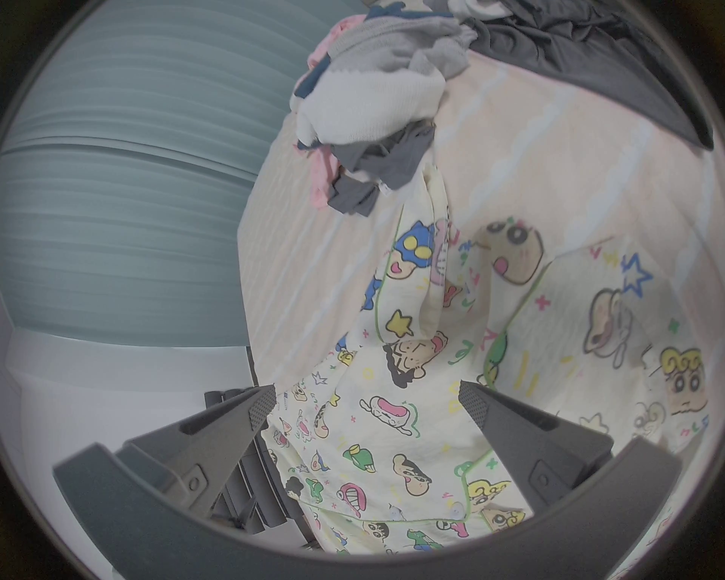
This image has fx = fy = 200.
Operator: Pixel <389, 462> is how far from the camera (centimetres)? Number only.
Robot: 15.3
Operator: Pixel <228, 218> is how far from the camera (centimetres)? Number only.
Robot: 106.9
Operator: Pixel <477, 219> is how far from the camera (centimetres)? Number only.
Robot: 13.7
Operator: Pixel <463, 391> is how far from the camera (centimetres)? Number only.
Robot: 8.2
